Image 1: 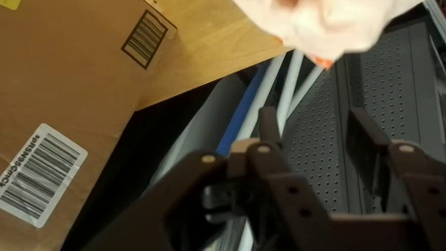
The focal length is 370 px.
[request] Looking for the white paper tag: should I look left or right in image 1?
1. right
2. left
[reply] 2. left
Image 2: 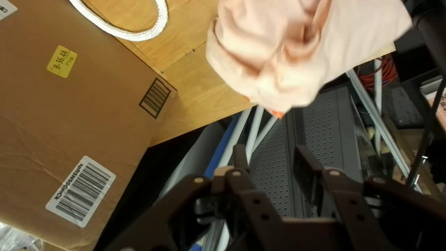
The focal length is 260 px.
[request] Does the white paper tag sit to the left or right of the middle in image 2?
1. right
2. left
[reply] 2. left
